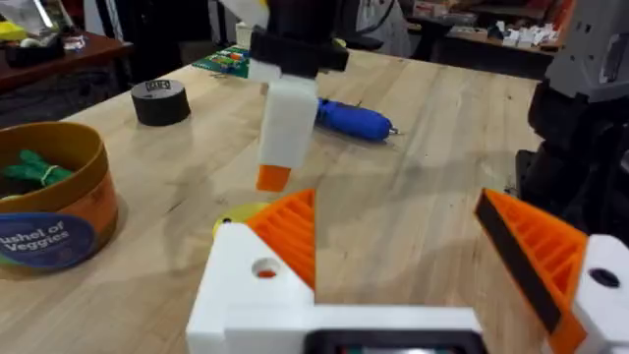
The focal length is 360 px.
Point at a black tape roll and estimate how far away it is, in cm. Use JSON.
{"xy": [160, 101], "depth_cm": 57.1}
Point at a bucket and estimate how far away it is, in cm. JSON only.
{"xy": [54, 211], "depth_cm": 30.5}
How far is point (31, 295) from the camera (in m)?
0.324
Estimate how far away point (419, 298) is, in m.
0.337
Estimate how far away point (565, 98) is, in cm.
35.8
